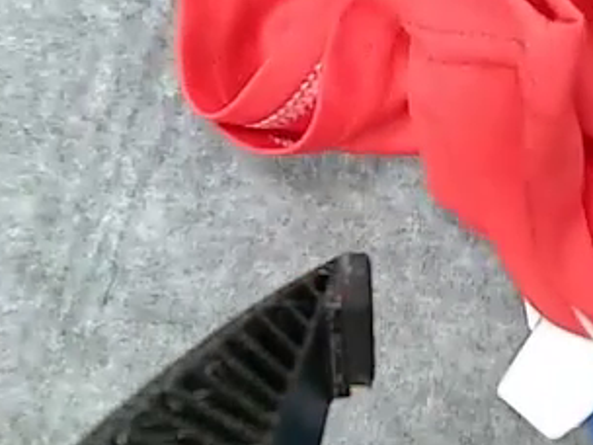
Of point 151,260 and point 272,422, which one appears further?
point 151,260

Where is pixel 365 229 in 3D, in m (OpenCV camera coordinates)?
(0.018, 0.002, 0.235)

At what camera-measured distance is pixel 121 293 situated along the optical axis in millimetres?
245

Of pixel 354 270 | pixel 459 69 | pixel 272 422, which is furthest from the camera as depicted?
pixel 459 69

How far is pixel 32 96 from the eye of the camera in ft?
0.763

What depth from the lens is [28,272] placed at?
0.246 m

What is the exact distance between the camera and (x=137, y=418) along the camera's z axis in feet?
0.324

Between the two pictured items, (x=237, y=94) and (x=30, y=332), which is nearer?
(x=237, y=94)

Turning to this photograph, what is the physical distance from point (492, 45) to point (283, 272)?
95mm

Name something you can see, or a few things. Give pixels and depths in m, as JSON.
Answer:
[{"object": "small white label", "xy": [562, 377], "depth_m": 0.237}]

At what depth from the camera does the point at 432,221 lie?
0.763 feet

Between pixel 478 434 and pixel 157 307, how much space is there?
0.094 metres

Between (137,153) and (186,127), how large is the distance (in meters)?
0.014

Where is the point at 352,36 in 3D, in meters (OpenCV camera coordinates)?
(0.012, -0.040, 0.186)

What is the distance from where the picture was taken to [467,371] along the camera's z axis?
0.798 feet

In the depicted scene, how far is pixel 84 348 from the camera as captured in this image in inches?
9.85

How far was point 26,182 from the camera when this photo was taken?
239 mm

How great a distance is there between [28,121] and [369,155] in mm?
87
